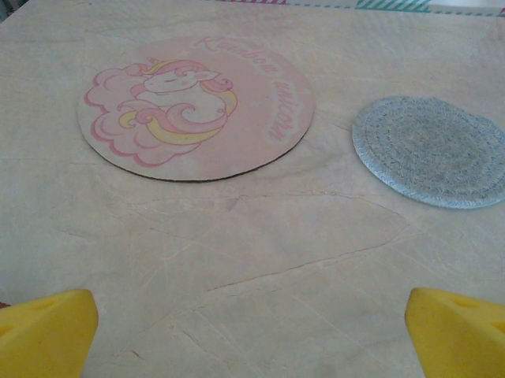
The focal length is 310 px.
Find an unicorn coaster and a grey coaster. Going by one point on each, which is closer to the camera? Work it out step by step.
Unicorn coaster: at (196, 106), depth ≈ 23.6 cm
Grey coaster: at (430, 150), depth ≈ 21.2 cm
Depths: 21.2 < 23.6
Closer to the camera: grey coaster
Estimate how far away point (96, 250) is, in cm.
16.1
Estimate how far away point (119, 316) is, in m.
0.14
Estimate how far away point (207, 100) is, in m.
0.24
